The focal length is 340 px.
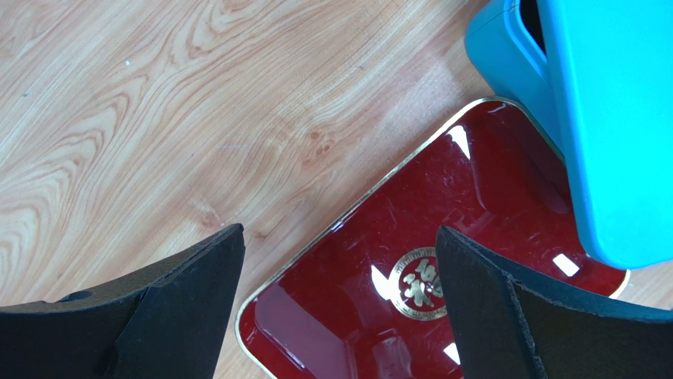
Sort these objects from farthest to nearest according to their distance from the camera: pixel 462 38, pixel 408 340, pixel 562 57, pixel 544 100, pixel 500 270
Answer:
pixel 408 340 > pixel 462 38 > pixel 544 100 > pixel 562 57 > pixel 500 270

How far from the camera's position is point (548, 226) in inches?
9.45

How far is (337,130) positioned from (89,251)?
19.0 centimetres

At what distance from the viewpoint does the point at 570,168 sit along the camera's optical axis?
0.569 feet

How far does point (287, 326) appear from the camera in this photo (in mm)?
245

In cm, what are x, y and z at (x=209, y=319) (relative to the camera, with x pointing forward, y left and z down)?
(11.0, 4.3, 4.1)

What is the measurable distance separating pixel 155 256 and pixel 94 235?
0.141ft

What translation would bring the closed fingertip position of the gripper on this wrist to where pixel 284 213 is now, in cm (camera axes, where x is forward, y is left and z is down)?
(8.5, 3.8, -0.4)

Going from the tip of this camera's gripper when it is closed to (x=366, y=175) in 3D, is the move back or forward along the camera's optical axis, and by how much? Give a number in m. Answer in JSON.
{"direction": "forward", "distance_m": 0.083}

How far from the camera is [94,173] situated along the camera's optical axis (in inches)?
8.86

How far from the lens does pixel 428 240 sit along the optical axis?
238 mm

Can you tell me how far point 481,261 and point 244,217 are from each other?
17.1 cm

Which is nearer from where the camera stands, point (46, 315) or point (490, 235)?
point (46, 315)

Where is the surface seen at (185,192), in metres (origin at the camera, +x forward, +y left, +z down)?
(0.230, 0.105, 0.000)

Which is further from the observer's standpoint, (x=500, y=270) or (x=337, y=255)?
(x=337, y=255)

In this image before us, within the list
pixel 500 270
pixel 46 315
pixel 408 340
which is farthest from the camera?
pixel 408 340

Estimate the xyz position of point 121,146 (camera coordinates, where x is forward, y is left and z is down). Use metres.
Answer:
(0.223, 0.145, -0.030)

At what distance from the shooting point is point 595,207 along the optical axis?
0.551ft

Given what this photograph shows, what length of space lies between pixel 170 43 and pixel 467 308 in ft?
0.737

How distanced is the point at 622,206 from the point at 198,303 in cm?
19.6

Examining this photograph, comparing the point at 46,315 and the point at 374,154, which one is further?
the point at 374,154

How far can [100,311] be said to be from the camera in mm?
61

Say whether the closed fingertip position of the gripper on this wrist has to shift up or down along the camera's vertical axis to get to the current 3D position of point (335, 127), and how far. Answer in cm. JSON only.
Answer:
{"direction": "up", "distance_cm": 6.2}

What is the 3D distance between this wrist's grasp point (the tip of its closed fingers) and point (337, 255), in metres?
0.091

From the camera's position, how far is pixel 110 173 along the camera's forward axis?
0.740 ft

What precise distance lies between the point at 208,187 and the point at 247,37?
0.100 metres

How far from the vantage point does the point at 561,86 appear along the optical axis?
0.161m
